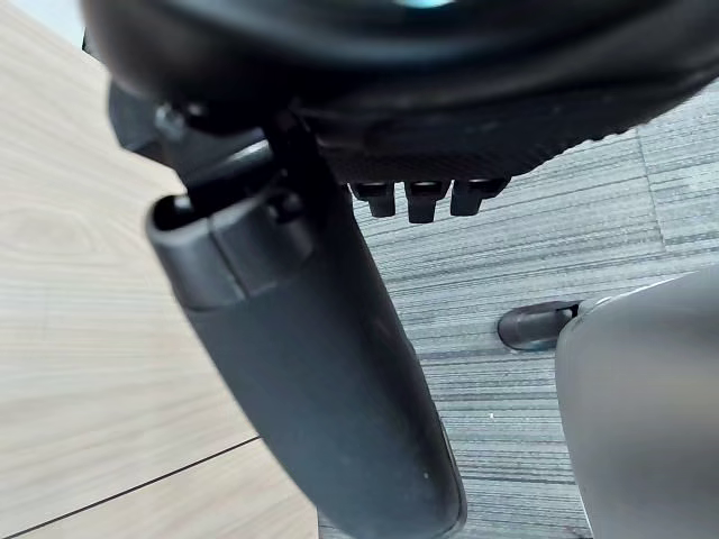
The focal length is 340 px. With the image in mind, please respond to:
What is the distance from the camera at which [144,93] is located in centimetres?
4.7

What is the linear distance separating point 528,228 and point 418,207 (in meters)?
0.52

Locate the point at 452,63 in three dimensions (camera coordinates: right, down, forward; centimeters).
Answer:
(1.1, -2.7, 4.4)

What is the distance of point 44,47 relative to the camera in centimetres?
30.3

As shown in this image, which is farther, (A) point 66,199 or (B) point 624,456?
(A) point 66,199

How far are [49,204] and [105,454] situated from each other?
23.2cm

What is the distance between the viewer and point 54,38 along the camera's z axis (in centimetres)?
31.1

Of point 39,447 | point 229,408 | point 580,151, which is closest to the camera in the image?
point 39,447

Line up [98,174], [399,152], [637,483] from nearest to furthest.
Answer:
[399,152], [637,483], [98,174]

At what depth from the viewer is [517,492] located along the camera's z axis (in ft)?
1.75

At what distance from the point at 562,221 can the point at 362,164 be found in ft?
1.94

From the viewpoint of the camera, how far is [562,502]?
1.679 ft

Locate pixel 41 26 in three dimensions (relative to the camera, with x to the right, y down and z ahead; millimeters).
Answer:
(-299, -229, 300)

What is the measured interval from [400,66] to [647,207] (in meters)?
0.65

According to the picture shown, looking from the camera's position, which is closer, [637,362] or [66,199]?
[637,362]

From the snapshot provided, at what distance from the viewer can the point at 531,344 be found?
53.1 centimetres

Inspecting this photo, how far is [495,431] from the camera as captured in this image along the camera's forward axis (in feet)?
1.82

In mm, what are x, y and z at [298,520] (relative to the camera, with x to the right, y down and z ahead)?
(-117, 422, 588)

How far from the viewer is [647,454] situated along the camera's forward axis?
0.16 meters

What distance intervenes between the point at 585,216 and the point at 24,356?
2.309ft

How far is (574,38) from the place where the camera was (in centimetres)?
4.2

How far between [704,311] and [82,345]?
449 mm

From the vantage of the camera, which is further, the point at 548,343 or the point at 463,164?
the point at 548,343
